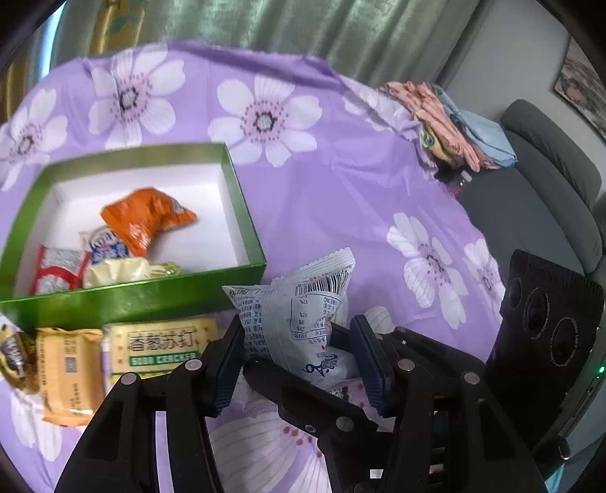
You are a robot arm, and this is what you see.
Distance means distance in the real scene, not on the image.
Tell me the distance between the point at (399, 379) and the point at (254, 355). No need to be exact. -> 0.06 m.
Which is closest to the camera between the point at (166, 280) and the point at (222, 330)? -> The point at (166, 280).
Along the viewing direction, how far away is the point at (200, 302)? No need to be exact. -> 0.18 m.
What is the Euclidean distance between the point at (230, 339) and the point at (166, 280)? No need to be exact. -> 0.08 m.
